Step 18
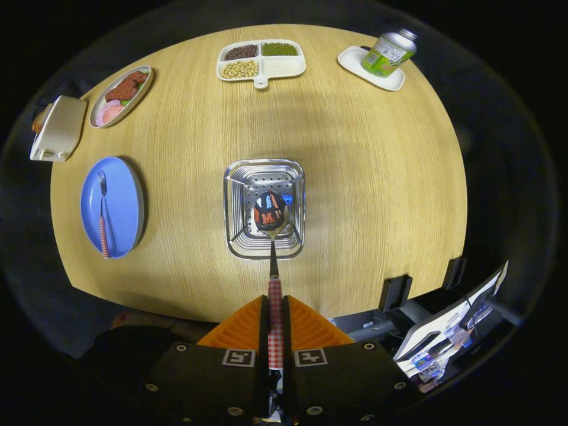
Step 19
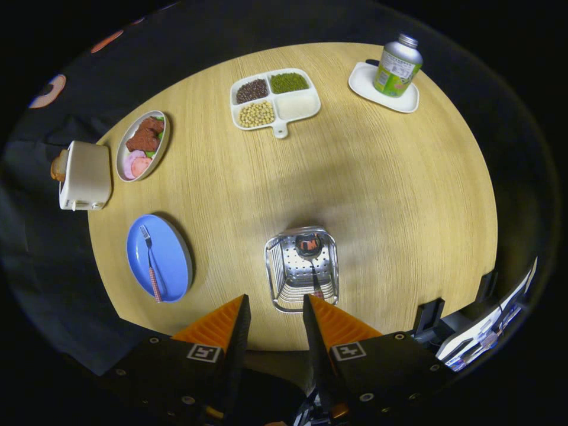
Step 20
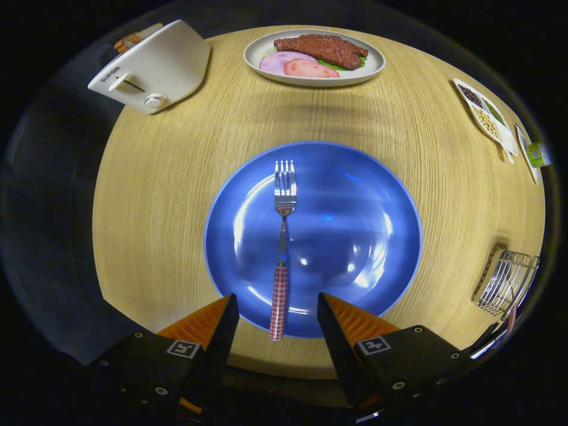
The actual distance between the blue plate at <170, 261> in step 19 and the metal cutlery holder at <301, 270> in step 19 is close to 26 cm.
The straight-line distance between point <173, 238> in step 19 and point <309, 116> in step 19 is 35 cm.
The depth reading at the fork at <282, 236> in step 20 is 19 cm.
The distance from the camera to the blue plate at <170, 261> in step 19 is 33 cm.
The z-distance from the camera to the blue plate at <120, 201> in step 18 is 26 cm.
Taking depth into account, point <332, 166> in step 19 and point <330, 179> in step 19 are 2 cm apart.
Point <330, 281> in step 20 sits 18 cm from the camera.
